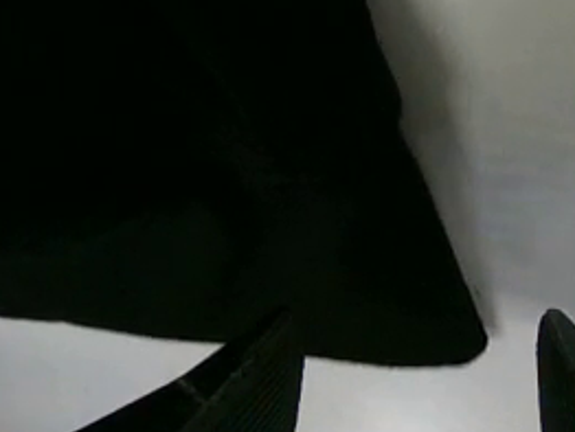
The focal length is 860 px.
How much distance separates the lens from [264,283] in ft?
0.588

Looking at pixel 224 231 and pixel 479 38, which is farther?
pixel 224 231

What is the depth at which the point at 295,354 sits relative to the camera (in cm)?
14.4

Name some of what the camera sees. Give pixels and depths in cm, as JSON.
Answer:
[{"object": "clothing", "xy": [16, 23], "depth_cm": 13.5}]

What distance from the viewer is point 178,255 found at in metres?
0.180

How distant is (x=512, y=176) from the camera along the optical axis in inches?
5.58

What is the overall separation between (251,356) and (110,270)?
84 millimetres

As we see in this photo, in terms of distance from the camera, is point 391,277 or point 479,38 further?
point 391,277

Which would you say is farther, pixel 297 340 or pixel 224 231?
pixel 224 231

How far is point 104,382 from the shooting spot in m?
0.261

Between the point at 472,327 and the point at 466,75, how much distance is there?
59 millimetres

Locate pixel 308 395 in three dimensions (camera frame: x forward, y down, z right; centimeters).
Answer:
(22.1, 4.6, 0.6)

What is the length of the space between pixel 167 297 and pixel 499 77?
9.7 cm

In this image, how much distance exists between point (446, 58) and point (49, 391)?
0.193m

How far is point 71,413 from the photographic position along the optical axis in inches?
11.27

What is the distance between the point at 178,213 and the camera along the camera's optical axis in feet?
0.544

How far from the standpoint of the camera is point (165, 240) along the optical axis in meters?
0.176

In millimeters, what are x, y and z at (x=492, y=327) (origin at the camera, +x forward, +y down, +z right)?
(172, 23, 42)
